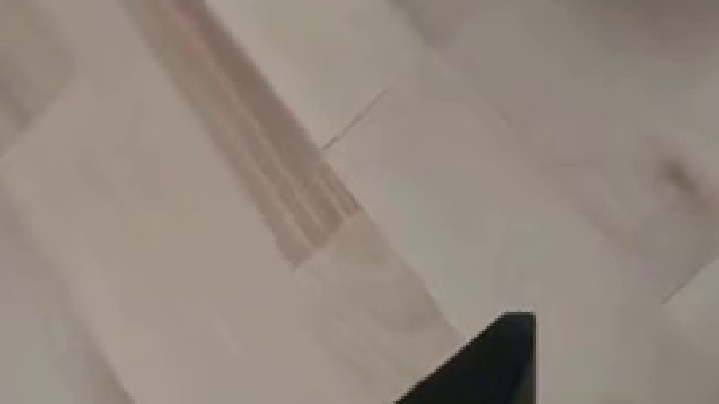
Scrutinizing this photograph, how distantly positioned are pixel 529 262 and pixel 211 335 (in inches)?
3.93

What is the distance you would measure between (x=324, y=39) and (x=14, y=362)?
0.143m

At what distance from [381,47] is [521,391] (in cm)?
18.7

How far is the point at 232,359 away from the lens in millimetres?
269

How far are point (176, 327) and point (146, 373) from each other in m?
0.017

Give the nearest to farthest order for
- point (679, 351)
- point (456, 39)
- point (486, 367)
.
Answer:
point (486, 367), point (679, 351), point (456, 39)

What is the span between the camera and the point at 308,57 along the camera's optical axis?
0.884ft

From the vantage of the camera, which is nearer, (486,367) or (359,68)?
(486,367)

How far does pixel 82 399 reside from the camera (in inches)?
11.49

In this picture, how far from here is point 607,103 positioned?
22.6 centimetres

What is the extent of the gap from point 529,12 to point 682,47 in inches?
1.75

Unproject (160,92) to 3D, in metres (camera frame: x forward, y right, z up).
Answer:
(0.292, -0.060, 0.034)

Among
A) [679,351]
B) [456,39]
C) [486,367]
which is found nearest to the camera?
[486,367]

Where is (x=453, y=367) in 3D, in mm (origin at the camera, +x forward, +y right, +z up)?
(87, 10, -16)

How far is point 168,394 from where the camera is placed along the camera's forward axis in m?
0.278

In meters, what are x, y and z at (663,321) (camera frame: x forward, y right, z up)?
(0.213, 0.078, -0.031)

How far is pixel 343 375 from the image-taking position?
0.253 m

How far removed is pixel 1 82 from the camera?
0.322m

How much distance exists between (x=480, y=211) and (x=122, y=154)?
12.1cm

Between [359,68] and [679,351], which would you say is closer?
[679,351]

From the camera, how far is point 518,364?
0.087 metres

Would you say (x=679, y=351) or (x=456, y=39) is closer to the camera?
(x=679, y=351)

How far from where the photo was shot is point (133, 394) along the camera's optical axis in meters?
0.284
